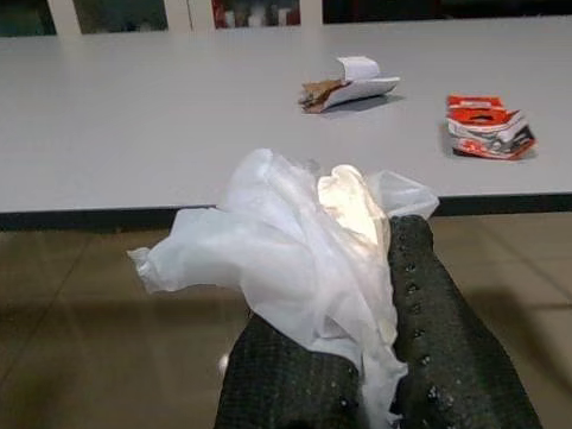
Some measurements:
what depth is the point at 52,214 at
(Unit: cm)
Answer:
36.4cm
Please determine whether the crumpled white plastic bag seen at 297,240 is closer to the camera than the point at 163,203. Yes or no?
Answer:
Yes
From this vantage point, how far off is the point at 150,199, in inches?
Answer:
14.3in
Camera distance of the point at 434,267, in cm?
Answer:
7.2cm
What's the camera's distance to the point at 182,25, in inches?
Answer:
50.5in
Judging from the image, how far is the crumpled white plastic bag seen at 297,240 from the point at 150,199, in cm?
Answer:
31.1cm
